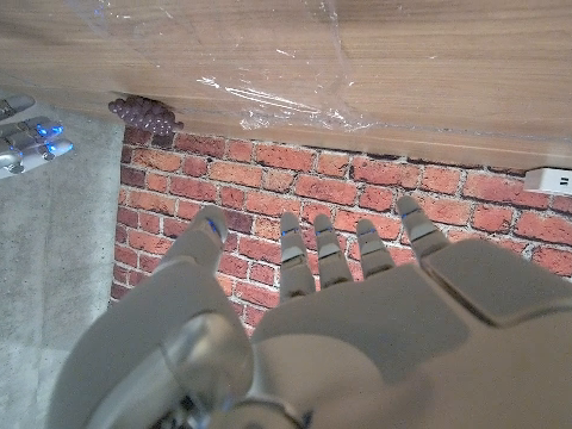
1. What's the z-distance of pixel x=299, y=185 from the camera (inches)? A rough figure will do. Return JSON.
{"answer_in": 31}
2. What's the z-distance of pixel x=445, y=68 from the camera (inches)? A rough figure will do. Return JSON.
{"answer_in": 10}
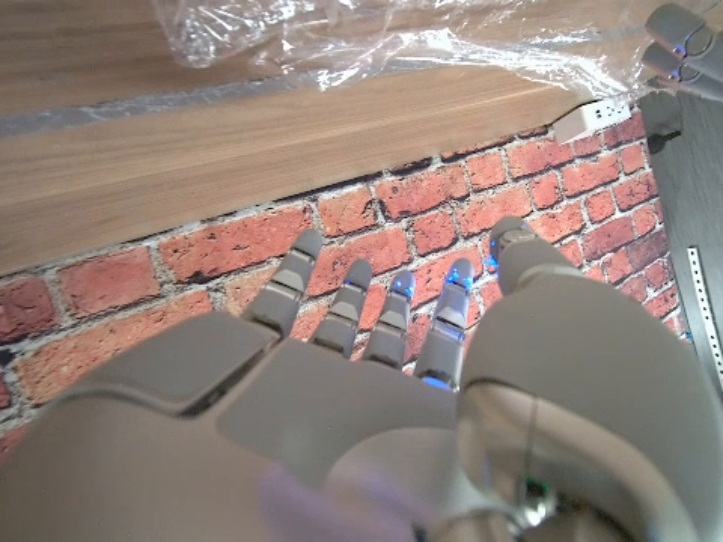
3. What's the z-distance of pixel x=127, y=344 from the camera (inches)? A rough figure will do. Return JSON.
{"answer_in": 17}
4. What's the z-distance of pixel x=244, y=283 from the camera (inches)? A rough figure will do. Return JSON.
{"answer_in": 19}
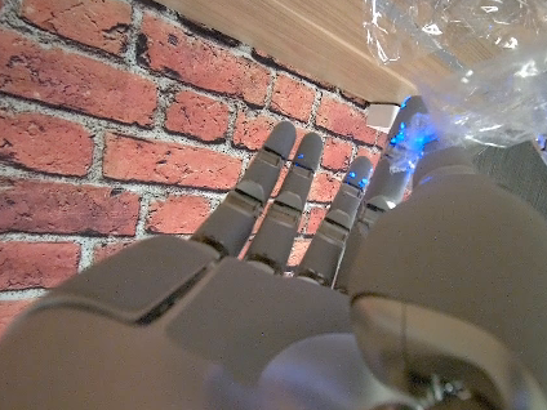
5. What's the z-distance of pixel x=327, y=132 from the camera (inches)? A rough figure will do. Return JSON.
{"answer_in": 22}
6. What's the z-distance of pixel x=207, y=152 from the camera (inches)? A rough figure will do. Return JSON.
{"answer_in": 18}
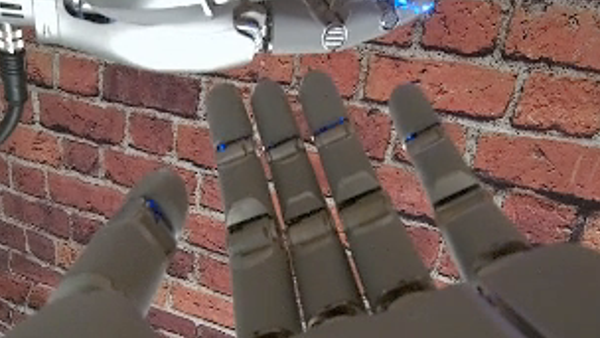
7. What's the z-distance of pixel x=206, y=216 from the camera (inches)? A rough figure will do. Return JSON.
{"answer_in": 29}
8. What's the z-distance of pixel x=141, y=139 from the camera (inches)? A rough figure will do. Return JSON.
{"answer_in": 29}
